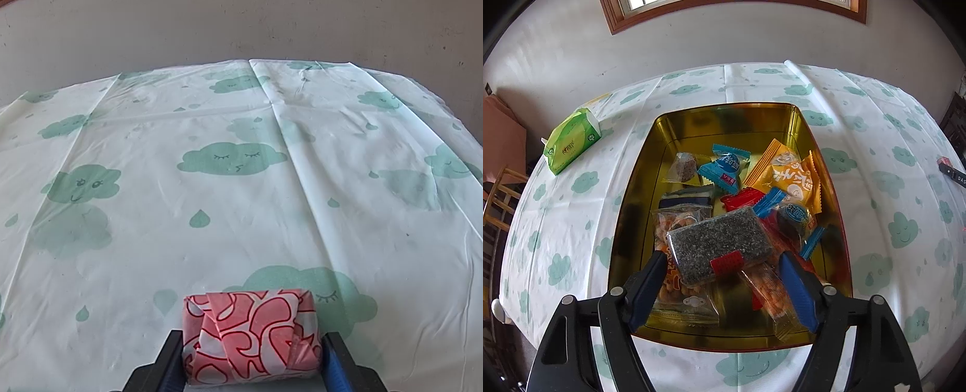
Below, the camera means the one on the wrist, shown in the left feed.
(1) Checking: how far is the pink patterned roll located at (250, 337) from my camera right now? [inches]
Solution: 4 inches
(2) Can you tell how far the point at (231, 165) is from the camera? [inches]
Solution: 8 inches
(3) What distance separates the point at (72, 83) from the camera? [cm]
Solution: 98 centimeters
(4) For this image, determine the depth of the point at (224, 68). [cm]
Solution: 39 centimeters
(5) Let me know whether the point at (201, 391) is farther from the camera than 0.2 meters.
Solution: no
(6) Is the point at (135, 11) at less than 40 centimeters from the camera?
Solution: no
